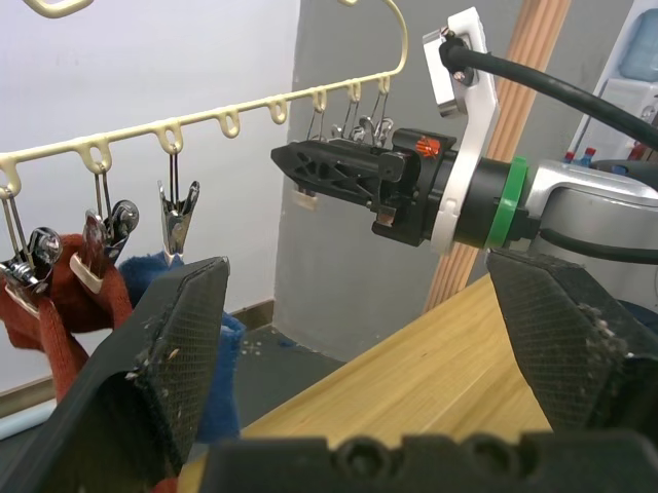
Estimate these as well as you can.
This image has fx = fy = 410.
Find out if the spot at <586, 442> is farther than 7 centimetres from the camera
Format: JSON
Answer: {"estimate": false}
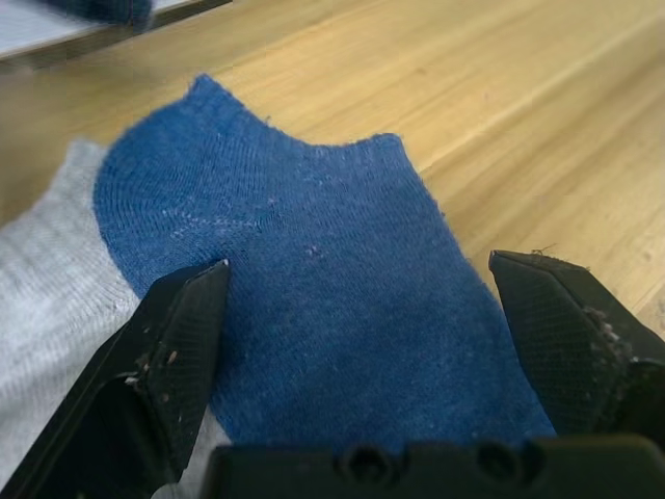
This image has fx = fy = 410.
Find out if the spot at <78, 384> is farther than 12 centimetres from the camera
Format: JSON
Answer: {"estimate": false}
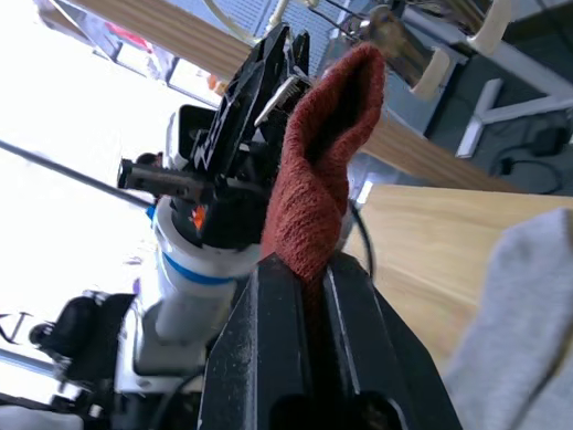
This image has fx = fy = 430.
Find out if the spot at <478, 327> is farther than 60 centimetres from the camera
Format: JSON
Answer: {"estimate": false}
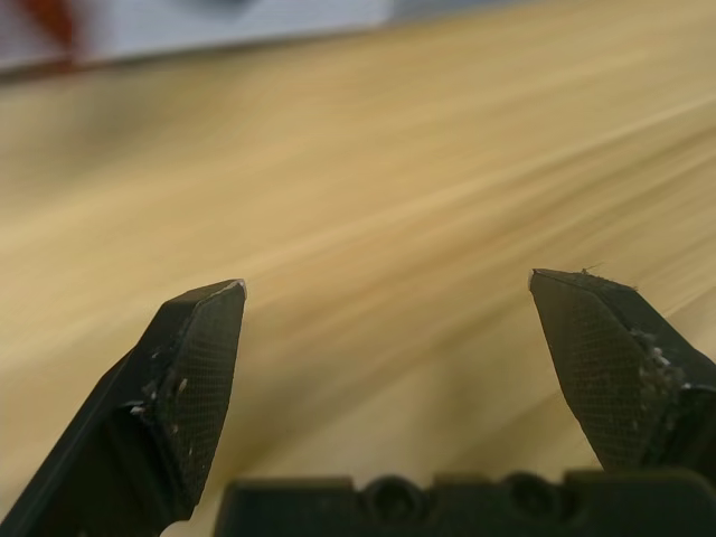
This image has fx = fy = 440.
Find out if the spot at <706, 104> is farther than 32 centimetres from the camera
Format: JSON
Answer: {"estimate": false}
